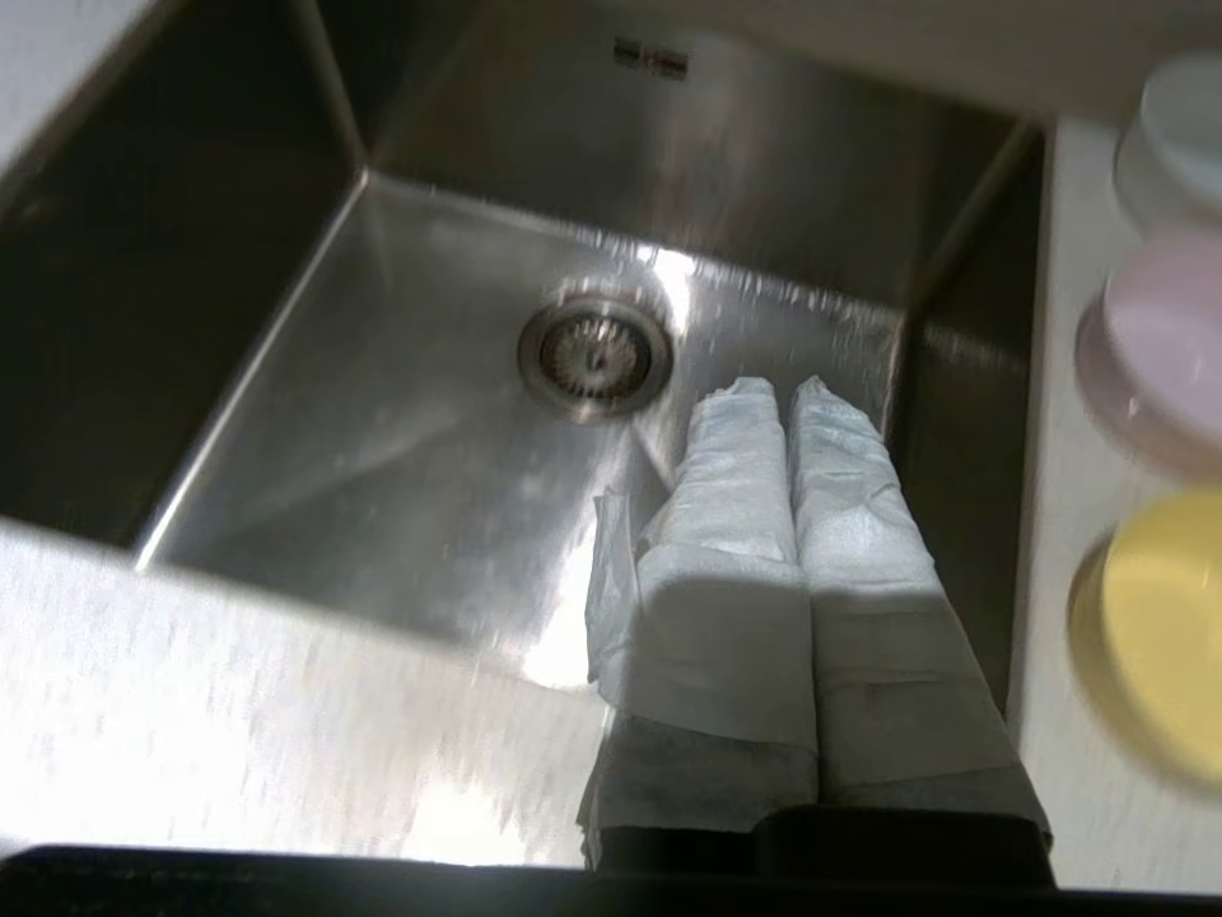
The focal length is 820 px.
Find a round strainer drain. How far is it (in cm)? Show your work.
Pixel: (597, 352)
Edges: (526, 379), (665, 333)
Size in the image = √((665 - 526)² + (379 - 333)²) = 146 px
True size ≈ 11.3 cm
Depth = focal length × true size / size in the image = 820 × 11.3 / 146 = 63.5 cm
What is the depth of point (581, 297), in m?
0.650
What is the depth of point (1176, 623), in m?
0.347
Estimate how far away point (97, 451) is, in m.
0.467
